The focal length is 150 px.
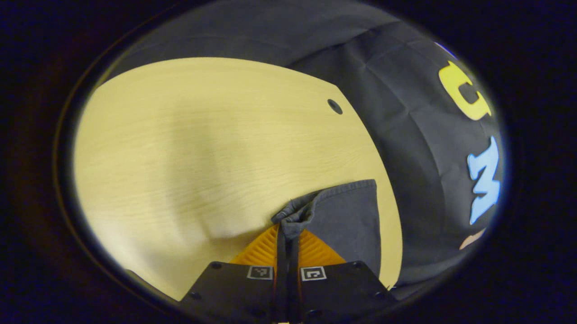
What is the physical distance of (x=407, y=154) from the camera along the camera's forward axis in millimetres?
559

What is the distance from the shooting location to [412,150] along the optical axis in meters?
0.534
